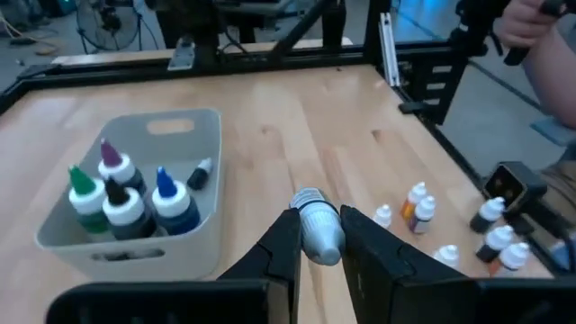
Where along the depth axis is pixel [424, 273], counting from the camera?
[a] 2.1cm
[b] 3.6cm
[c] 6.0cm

[c] 6.0cm

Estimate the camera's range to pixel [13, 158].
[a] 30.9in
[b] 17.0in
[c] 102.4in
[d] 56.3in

[b] 17.0in

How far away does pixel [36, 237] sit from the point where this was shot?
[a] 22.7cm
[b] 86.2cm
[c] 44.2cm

[a] 22.7cm

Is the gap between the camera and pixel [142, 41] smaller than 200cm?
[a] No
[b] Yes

[a] No

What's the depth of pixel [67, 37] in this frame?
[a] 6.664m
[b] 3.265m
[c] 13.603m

[b] 3.265m

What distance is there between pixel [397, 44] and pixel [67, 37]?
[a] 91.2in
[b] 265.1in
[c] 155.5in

[c] 155.5in

